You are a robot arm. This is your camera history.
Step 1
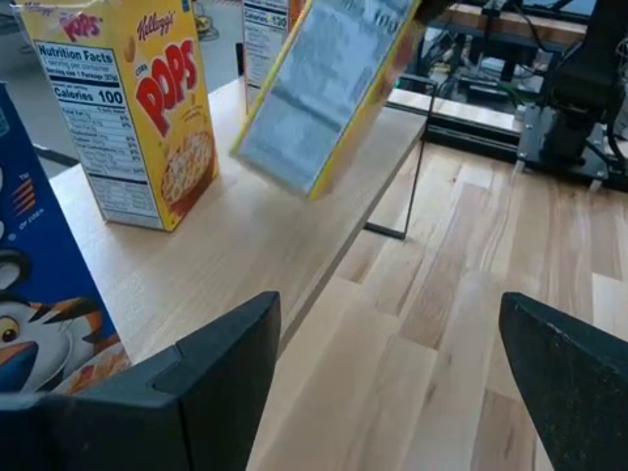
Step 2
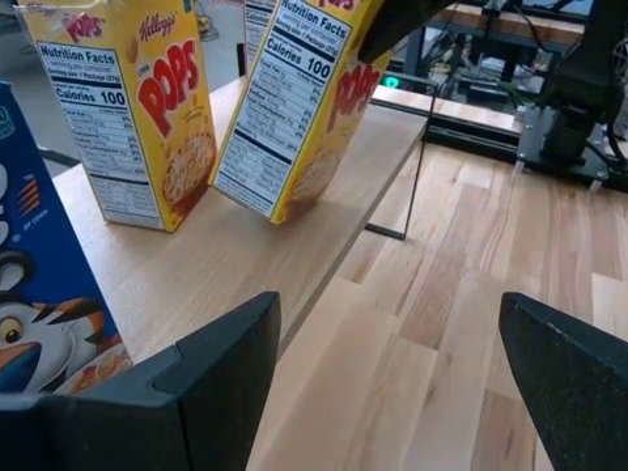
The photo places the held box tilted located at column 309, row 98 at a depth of 19.2 cm.
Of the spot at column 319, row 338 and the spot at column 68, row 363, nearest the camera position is the spot at column 68, row 363.
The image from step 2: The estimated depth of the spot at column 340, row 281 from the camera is 42.6 cm.
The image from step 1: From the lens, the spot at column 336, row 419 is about 31.7 cm away.
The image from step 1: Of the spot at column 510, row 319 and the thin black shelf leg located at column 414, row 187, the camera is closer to the spot at column 510, row 319.
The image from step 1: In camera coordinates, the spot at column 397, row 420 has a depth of 31.5 cm.
